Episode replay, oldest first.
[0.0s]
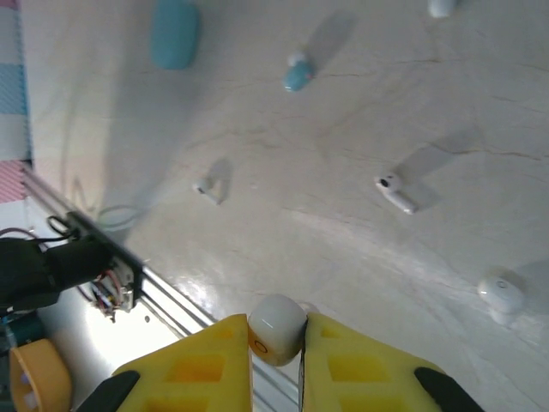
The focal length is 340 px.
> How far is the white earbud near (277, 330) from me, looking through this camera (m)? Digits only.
0.078
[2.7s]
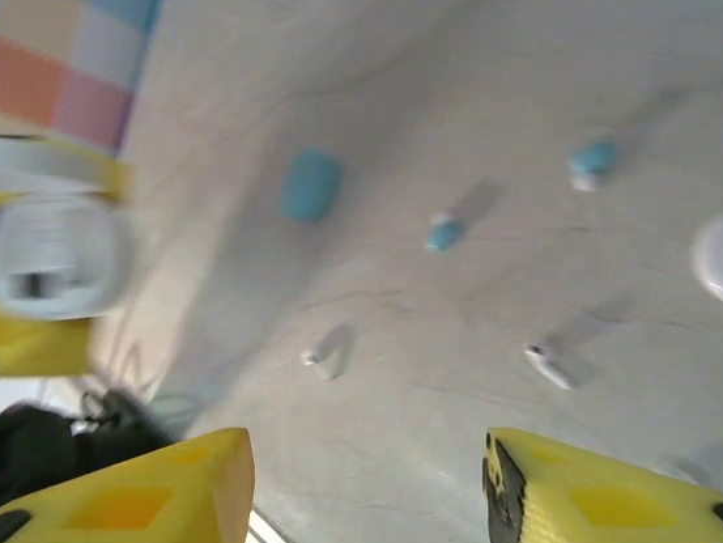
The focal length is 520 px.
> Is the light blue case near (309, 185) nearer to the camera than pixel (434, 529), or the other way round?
pixel (434, 529)
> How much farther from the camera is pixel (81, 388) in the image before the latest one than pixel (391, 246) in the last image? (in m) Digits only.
0.317
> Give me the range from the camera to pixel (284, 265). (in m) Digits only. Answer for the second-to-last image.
0.287
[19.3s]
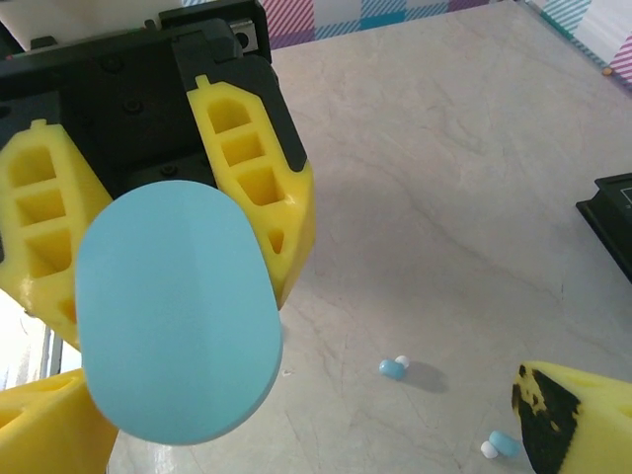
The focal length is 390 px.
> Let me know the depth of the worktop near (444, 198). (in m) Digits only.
0.451
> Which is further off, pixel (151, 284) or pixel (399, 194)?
pixel (399, 194)
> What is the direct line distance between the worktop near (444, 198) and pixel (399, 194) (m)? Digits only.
0.052
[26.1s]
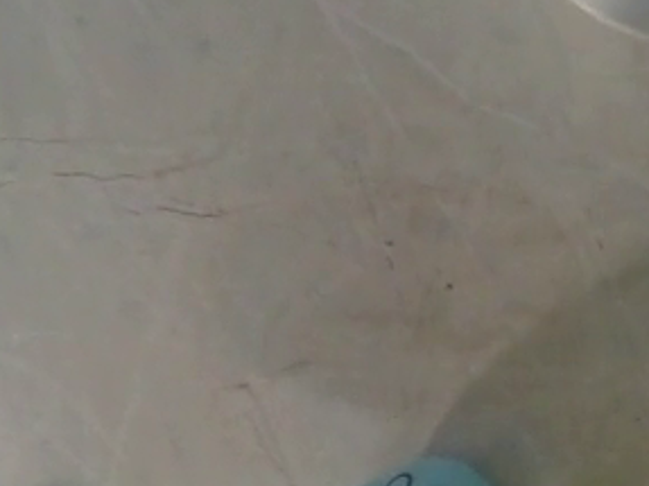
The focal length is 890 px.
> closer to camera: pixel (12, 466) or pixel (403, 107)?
pixel (403, 107)
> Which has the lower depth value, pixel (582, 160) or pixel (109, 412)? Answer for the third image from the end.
pixel (582, 160)
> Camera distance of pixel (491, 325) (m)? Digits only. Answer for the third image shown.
0.366
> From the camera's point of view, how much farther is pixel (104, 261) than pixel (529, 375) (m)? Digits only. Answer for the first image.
0.283
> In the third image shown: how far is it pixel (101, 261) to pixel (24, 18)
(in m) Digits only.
0.086
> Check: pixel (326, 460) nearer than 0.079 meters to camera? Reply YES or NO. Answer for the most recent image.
NO
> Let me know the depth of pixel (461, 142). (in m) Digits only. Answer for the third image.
0.499
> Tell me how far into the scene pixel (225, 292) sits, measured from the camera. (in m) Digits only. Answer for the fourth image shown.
0.119
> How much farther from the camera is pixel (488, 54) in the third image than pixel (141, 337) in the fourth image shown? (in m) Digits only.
0.472
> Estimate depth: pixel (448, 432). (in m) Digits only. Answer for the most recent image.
0.107
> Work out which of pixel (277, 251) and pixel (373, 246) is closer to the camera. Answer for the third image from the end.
pixel (373, 246)
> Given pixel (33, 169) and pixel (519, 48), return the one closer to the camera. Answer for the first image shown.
pixel (519, 48)
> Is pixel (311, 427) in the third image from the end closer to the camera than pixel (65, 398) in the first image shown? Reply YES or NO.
YES
